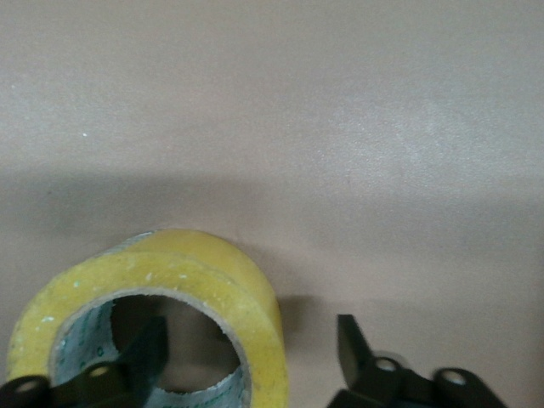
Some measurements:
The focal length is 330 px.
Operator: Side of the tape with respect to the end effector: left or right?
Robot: To reach the tape, the hand has to go left.
